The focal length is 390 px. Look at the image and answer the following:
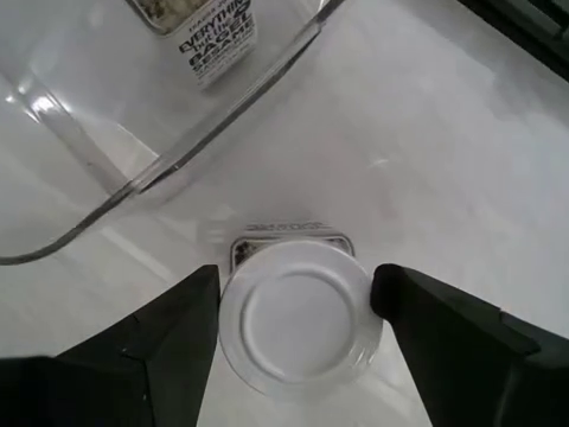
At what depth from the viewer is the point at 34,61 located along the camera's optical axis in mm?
195

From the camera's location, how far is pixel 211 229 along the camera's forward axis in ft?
0.673

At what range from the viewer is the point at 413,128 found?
205 millimetres

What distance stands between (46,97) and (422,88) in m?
0.197

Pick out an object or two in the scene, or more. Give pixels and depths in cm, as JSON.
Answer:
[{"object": "white-lidded jar", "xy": [299, 319], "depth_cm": 9.7}]

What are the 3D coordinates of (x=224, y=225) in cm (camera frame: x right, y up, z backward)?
(-3.2, -0.7, -20.5)

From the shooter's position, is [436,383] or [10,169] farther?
[10,169]

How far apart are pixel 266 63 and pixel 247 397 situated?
181mm

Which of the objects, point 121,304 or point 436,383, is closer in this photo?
point 436,383

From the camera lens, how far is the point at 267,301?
0.096m

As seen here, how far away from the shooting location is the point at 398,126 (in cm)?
20.4

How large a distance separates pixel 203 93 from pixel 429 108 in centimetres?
11.9

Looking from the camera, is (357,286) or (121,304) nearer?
(357,286)

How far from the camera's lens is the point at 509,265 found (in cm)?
21.2

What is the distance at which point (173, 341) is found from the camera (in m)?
0.067

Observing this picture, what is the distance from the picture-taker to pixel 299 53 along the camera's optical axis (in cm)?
19.9

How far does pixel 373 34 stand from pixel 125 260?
0.580 feet

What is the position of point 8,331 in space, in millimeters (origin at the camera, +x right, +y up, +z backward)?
(-152, -65, -204)
